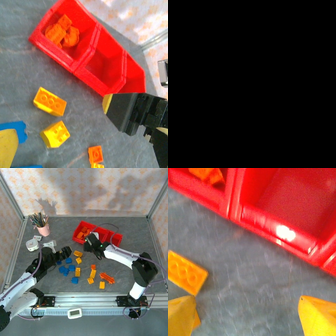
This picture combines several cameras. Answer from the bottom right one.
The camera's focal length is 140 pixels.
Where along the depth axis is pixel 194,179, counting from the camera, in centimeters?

Roughly 17.4 centimeters

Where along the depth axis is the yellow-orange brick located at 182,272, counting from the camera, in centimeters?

Roughly 17.7 centimeters

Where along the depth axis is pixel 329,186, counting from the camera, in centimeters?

Roughly 19.8 centimeters

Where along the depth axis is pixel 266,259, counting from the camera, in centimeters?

Roughly 19.0 centimeters

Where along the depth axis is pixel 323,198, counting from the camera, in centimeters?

Roughly 19.5 centimeters

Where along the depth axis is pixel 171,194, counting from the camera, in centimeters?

Roughly 22.6 centimeters

